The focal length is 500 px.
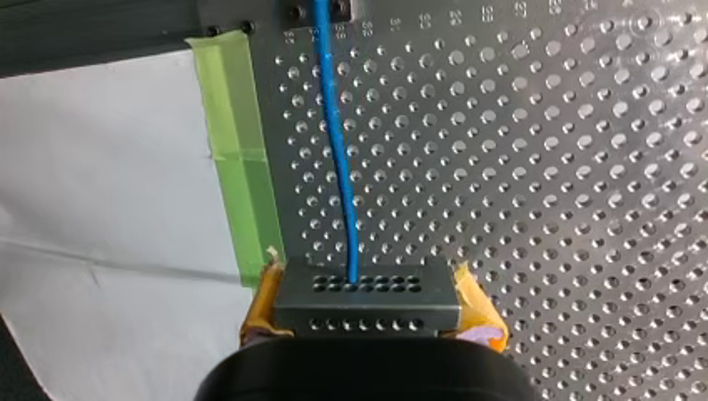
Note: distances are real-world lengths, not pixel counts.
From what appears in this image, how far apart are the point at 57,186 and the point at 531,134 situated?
1.469ft

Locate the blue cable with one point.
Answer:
(339,157)

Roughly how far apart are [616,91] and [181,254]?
0.38 meters

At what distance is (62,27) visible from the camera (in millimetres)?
435

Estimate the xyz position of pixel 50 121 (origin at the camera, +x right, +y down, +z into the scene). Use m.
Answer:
(-0.287, -0.088, 0.475)

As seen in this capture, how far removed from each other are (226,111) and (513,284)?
10.32 inches

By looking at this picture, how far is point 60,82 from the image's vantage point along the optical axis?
45.6cm

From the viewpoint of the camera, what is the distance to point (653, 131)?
31.2cm

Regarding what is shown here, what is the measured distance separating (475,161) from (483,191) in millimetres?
22

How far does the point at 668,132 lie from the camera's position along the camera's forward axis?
0.31m

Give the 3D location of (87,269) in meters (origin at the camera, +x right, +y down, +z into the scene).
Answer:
(-0.283, 0.058, 0.532)

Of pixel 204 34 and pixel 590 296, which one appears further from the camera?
pixel 204 34

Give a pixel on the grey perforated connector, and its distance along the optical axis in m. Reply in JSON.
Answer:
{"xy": [368, 289], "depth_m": 0.114}

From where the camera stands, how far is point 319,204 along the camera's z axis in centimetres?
40.7

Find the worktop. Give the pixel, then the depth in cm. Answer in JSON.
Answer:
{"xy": [541, 167], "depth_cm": 34.1}

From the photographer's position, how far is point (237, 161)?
418mm

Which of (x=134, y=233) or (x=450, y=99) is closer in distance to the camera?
(x=450, y=99)

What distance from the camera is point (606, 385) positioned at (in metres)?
0.38

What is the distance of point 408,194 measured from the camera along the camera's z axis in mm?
379

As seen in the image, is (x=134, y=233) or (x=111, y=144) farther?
(x=134, y=233)
